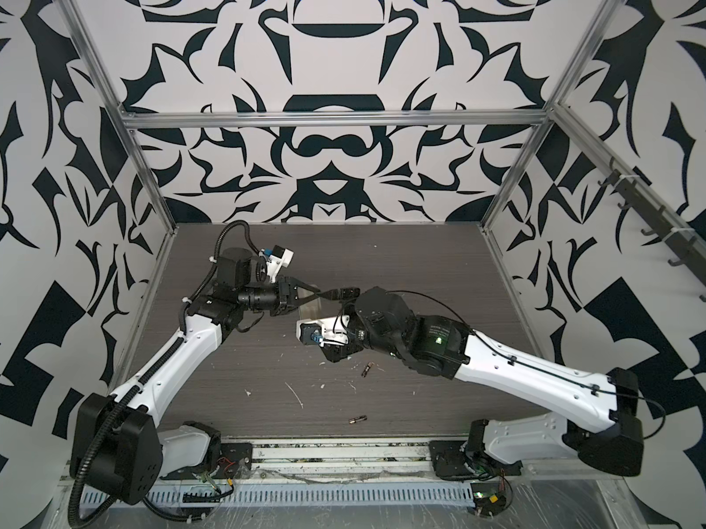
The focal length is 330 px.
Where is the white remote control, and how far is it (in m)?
(313, 310), 0.710 m
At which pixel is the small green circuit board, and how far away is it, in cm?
(489, 499), 71.5 cm
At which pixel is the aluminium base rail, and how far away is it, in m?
(300, 459), 0.766 m
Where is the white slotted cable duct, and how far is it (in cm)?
(416, 494), 71.6 cm
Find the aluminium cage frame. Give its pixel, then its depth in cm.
(543, 117), 93.5 cm
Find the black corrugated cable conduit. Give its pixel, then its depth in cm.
(90, 458), 36.2 cm
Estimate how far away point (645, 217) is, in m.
0.655
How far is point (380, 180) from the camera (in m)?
1.136
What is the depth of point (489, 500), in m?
0.715
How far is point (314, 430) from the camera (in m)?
0.803
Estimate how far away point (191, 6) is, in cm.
76.0
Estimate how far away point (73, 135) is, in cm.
78.1
